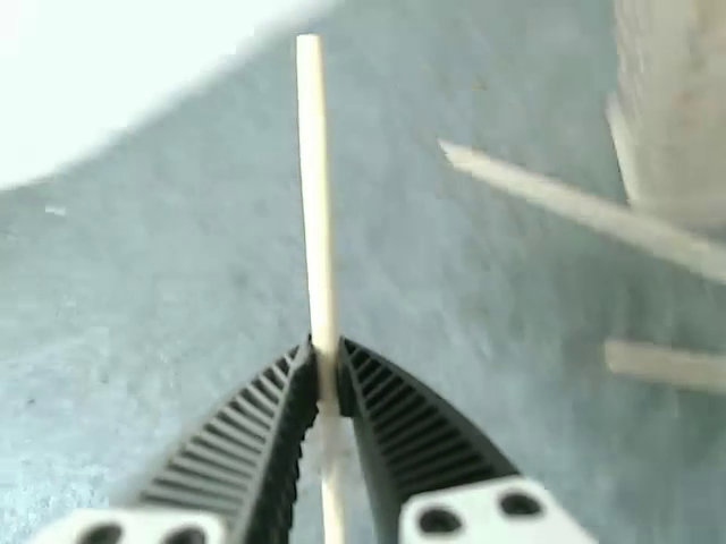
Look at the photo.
Operator: Tell me the distance between the camera and the point at (520, 224).
Robot: About 25.3 centimeters from the camera.
Operator: Tell me the distance between the camera and the point at (74, 468).
Robot: I'd say 29.9 centimeters.
Operator: Give the depth of the point at (515, 441) relative to the camera.
Robot: Around 22.4 centimeters.
Operator: What's the z-distance of the point at (700, 300) from the camera?
Robot: 22.1 centimeters or so.
Operator: From this vantage point, how far off is the point at (574, 231)?
Robot: 24.5 centimeters from the camera.
Operator: Depth check: which is nearer the camera, the point at (236, 507) or the point at (478, 219)?
Robot: The point at (236, 507) is nearer the lens.
Operator: If you stretched a string from the point at (515, 441) straight to the point at (520, 224), how long would it be?
Robot: Around 10.1 centimeters, point to point.
